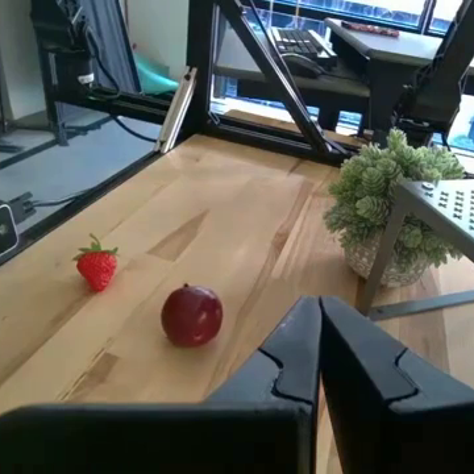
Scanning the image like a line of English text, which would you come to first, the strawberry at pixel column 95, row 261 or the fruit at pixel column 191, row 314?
the strawberry

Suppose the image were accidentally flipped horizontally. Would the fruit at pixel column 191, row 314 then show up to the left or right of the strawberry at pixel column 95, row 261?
left

